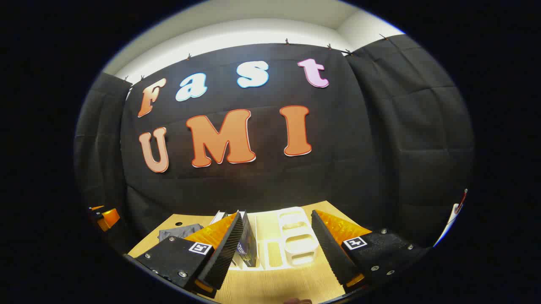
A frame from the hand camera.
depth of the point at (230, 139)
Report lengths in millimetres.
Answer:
660 mm.
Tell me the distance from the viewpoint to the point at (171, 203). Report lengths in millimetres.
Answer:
720 mm.
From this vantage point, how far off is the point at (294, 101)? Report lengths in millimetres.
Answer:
678 mm.
